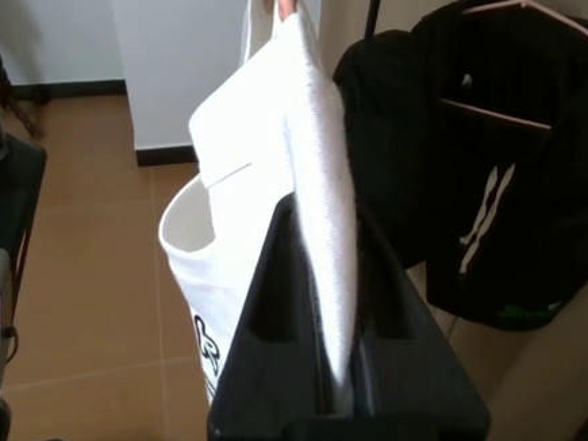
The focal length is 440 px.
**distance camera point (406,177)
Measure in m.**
approx. 0.595 meters

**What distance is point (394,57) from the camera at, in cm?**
approx. 54.5 centimeters

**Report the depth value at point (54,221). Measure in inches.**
approx. 64.3 inches

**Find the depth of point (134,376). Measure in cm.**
approx. 122.0 centimeters

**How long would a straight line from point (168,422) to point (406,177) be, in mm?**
approx. 940 millimeters

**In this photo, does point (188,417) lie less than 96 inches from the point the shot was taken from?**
yes

